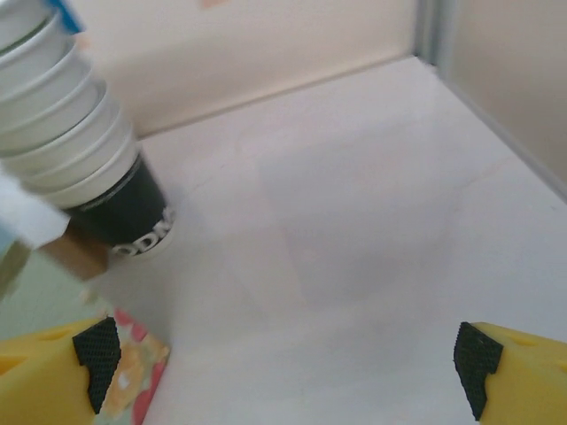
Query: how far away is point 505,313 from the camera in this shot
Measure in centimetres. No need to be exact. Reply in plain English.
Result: Looking through the camera, point 505,313 is about 22 cm away.
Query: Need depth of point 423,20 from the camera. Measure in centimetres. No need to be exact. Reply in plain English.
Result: From where the picture was taken, point 423,20 is about 43 cm away.
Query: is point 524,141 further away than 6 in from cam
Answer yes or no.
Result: yes
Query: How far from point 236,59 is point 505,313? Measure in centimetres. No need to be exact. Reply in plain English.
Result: The Euclidean distance from point 505,313 to point 236,59 measures 39 cm.
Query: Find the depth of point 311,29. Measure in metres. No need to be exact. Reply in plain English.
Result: The camera sees point 311,29 at a depth of 0.42 m.
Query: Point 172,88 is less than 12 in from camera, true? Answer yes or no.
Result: no
